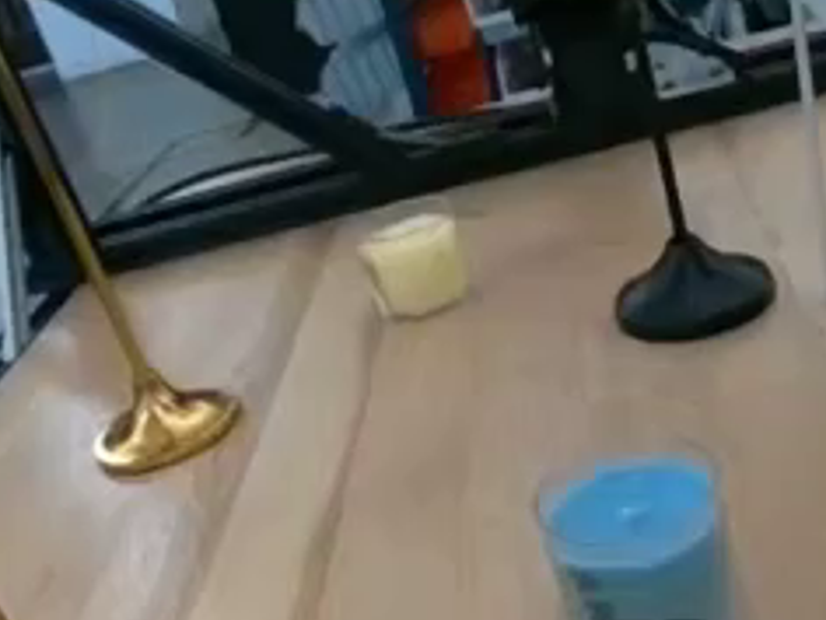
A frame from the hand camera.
(1) What is the camera-frame offset (left/right, up/down, forward/back) of the blue candle at pixel column 635, row 534 relative to the yellow candle at pixel column 411, row 253?
Solution: right by 87 mm, then down by 121 mm, then back by 244 mm
(2) Quick check: is the yellow candle at pixel column 411, row 253 too wide for fingers that open to 30 mm? Answer yes or no.
Solution: yes
